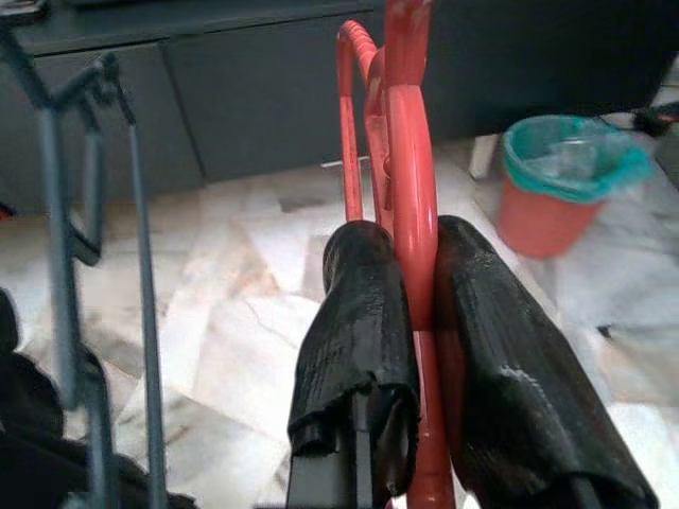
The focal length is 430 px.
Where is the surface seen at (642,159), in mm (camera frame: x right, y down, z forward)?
(602, -168, 853)

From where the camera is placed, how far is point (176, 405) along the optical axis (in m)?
0.82

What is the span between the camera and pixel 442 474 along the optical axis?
7.1 centimetres

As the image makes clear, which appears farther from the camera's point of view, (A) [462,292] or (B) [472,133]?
(B) [472,133]

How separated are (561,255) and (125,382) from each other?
3.314 ft

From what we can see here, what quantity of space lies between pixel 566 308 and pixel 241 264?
0.76 metres

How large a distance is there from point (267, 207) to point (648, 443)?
3.205ft

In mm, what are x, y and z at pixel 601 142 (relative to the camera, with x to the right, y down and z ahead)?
(554, -216, 910)

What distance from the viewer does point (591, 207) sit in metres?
0.89

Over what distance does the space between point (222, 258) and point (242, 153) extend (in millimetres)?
288

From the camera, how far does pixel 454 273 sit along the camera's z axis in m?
0.07

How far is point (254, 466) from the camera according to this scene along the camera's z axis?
0.75 m

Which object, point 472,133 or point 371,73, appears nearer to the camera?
point 371,73

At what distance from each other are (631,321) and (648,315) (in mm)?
44

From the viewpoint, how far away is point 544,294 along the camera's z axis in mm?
970

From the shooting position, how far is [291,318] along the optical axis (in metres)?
0.94

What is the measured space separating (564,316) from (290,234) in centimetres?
67.2

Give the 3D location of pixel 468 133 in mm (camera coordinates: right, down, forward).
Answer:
(302, -263, 1013)

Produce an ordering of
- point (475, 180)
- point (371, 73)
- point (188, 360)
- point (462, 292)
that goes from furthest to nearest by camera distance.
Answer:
point (475, 180), point (188, 360), point (371, 73), point (462, 292)

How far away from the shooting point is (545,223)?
936 millimetres

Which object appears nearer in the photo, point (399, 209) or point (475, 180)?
point (399, 209)

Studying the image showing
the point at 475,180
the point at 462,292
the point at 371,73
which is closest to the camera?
the point at 462,292

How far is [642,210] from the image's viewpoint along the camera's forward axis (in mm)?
1143
